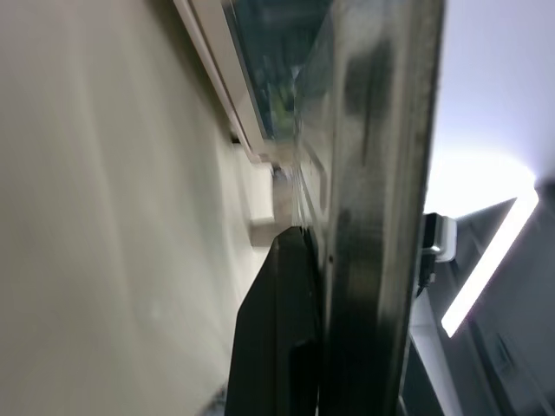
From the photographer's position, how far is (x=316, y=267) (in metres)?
0.069

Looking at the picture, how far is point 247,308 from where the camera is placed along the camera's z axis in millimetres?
65

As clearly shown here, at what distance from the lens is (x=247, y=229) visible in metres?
0.412

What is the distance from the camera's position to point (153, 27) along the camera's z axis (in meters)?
0.193

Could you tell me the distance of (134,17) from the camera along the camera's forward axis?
0.577 feet
